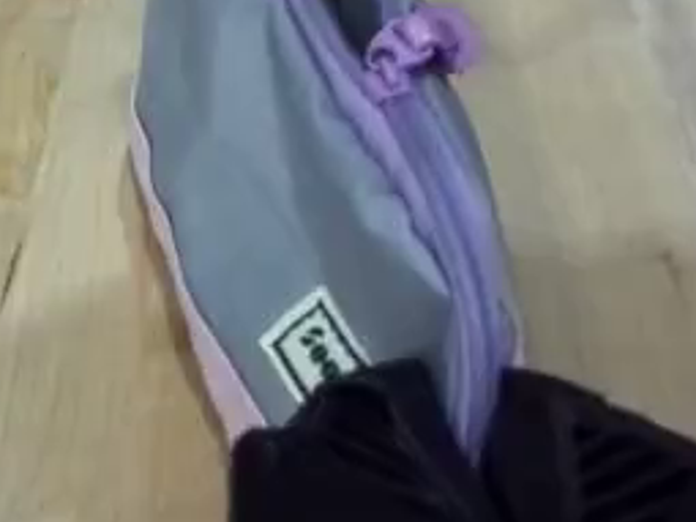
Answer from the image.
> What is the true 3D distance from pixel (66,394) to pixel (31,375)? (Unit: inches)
They're about 0.5 inches apart.
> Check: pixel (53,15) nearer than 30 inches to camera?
yes
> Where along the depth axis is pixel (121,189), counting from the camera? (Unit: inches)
Somewhere near 13.1 inches.
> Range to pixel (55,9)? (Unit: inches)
Pixel (55,9) sits about 15.7 inches away.
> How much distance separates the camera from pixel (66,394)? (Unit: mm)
About 275 millimetres from the camera.
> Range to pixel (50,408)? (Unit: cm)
27.1 centimetres.
